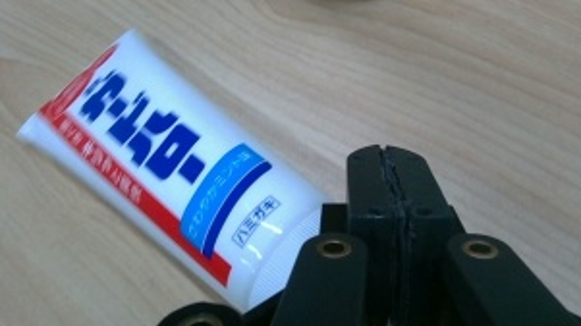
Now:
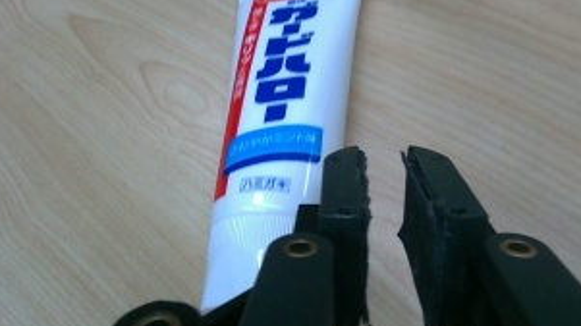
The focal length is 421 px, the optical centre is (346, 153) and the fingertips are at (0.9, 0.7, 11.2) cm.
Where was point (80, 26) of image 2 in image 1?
out of view
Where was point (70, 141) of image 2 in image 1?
out of view
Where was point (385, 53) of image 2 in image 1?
[326, 96]
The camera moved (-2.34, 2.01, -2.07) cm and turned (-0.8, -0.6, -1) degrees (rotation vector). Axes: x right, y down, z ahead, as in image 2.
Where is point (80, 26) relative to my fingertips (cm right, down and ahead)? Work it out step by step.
Match in image 1: out of view, so can't triangulate
Estimated depth ≈ 21.2 cm
Right of the camera ≈ -13.6 cm
Down from the camera ≈ -6.5 cm
From the fingertips = (right, down, depth) - fingertips = (-13.6, -6.5, 21.2) - (0.9, 0.7, 11.2) = (-14.5, -7.2, 10.0) cm
If I closed now, would that point be between the fingertips? no
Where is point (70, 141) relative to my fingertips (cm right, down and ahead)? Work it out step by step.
Match in image 1: out of view, so can't triangulate
Estimated depth ≈ 18.1 cm
Right of the camera = (x - centre x) × depth / focal length = (70 - 346) × 18.1 / 421 = -11.9 cm
Down from the camera = (y - centre y) × depth / focal length = (141 - 153) × 18.1 / 421 = -0.5 cm
From the fingertips = (right, down, depth) - fingertips = (-11.9, -0.5, 18.1) - (0.9, 0.7, 11.2) = (-12.8, -1.2, 6.9) cm
If I closed now, would that point be between the fingertips? no
